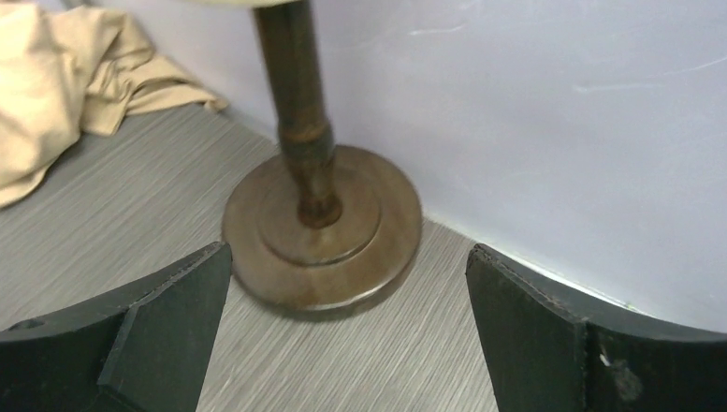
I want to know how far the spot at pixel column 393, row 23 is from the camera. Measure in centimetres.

26.3 cm.

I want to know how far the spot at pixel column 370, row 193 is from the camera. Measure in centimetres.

30.9 cm.

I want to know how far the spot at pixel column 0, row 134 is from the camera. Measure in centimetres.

34.0 cm.

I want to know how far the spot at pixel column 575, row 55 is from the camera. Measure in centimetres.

21.5 cm.

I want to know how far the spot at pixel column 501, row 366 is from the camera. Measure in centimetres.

11.6 cm.

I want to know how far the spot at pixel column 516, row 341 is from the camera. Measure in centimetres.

10.7 cm.

